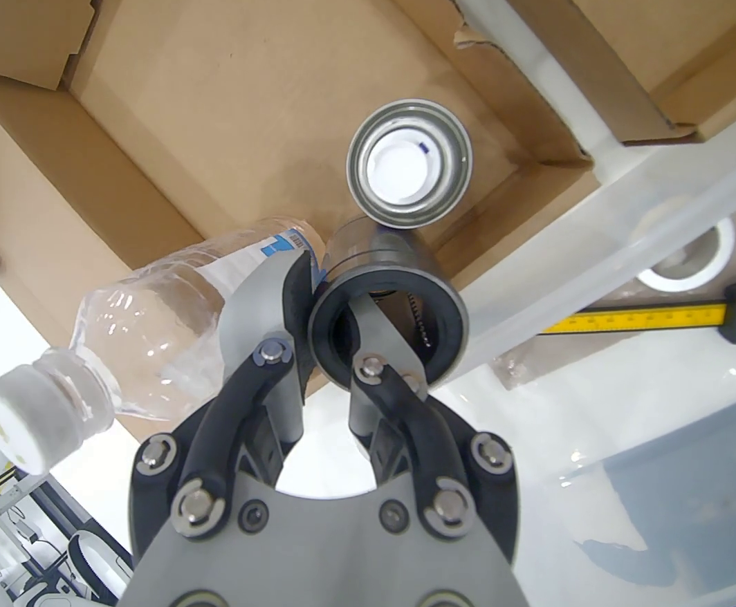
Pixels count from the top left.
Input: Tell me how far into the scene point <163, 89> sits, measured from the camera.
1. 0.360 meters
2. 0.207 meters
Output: 2
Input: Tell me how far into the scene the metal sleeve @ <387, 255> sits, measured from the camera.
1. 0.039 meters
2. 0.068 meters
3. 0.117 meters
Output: 3
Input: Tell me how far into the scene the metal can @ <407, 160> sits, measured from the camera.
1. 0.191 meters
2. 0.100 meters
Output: 2
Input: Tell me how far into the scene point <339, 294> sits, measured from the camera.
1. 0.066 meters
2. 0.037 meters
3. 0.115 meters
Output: 3
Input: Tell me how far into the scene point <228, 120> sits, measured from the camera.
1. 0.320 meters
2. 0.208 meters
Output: 2
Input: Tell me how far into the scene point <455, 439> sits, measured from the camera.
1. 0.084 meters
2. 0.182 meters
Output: 1
